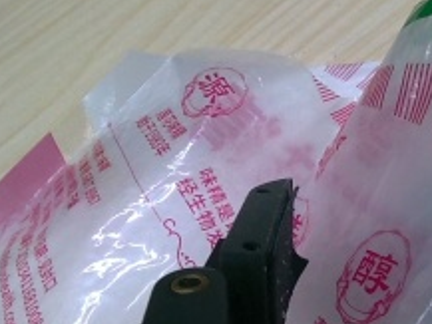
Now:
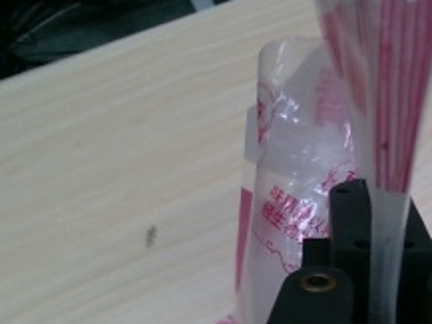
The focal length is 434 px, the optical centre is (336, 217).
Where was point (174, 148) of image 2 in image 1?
out of view
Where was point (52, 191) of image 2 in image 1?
out of view
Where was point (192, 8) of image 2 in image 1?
out of view
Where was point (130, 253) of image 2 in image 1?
out of view
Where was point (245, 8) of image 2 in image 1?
out of view
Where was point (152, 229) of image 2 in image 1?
out of view
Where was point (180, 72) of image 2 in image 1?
out of view
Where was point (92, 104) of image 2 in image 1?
out of view
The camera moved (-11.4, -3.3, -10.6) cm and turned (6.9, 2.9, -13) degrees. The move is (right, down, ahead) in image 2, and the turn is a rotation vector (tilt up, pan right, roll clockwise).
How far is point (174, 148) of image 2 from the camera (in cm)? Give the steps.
Same point in image 1: out of view, so can't triangulate
Depth: about 31.1 cm
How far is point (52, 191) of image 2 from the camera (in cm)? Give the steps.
Same point in image 1: out of view, so can't triangulate
Depth: about 29.6 cm
